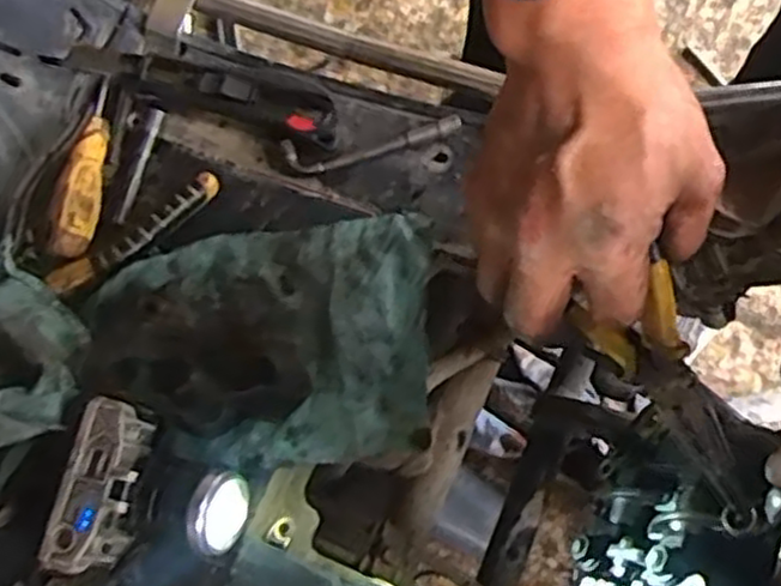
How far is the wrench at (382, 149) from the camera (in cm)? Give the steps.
Opposite edges: (283, 155), (461, 128)
Actual span parallel to the image plane ≈ 11.1 cm
Apparent span = sqrt((461 - 283)^2 + (155 - 128)^2) = 180 px
Focal length ≈ 830 px
Depth = focal length * actual span / apparent span = 830 * 11.1 / 180 = 51.2 cm
